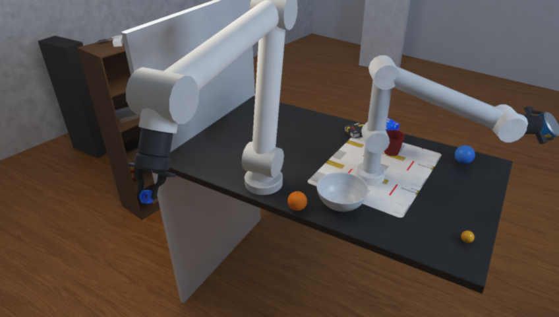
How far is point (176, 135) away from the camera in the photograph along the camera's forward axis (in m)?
1.607

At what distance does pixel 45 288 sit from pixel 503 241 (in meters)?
2.407

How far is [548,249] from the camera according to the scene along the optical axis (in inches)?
88.63

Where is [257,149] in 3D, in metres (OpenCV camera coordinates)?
(-0.070, -0.028, 1.328)

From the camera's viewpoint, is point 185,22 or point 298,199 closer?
point 298,199

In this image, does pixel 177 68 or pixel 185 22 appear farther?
pixel 185 22

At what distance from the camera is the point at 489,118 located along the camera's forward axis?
116.0cm

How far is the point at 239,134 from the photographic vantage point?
171.1cm

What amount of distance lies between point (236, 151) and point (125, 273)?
1.026 meters

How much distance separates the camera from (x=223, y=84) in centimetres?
178.3

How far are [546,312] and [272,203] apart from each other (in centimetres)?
148.7

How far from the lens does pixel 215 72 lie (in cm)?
93.8

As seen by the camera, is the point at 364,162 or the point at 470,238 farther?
the point at 364,162

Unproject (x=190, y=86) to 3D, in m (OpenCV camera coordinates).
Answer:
(-0.178, -0.144, 0.834)

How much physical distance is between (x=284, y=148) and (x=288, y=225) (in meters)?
0.915

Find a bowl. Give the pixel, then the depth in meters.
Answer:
[342, 191], 1.374 meters

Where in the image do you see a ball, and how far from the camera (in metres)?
(467,236), 1.172 metres

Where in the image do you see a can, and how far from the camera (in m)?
(549, 125), 1.312 m

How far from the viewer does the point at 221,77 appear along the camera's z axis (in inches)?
69.01

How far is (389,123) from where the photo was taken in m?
1.637

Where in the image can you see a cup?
[394,142]
